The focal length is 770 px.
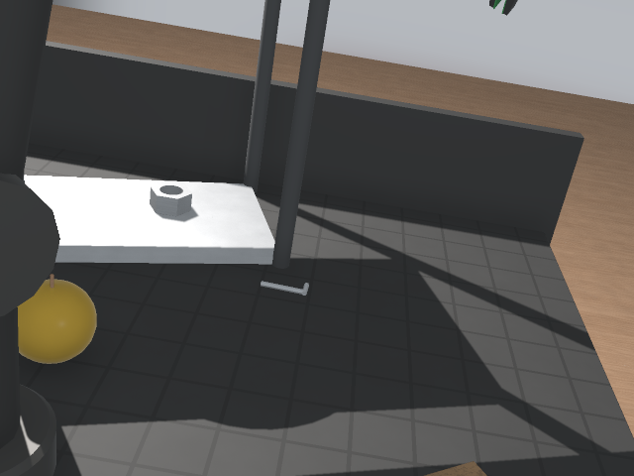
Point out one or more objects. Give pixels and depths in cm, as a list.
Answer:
- nut (170, 198): 79.1 cm
- hex key (286, 288): 71.3 cm

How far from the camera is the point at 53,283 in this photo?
56.1 centimetres

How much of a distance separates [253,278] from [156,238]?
10.6 centimetres

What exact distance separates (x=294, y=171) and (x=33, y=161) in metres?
0.360

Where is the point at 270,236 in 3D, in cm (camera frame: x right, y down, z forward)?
(-4.8, -0.2, 79.2)

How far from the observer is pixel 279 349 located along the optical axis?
0.631 meters

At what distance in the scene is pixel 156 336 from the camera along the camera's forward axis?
0.620m

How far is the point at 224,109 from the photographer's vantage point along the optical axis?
0.897 meters

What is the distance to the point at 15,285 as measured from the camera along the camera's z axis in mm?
385

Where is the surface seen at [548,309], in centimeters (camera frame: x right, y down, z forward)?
(22.9, 7.1, 76.0)

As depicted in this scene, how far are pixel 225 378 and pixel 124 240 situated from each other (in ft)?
0.712

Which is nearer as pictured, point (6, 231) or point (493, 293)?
point (6, 231)

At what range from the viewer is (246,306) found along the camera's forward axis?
681mm

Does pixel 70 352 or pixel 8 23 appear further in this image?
pixel 70 352

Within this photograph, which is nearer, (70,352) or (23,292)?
(23,292)

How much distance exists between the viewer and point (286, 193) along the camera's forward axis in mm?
718

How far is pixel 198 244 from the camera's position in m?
0.753

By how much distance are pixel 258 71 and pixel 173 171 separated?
0.171 meters
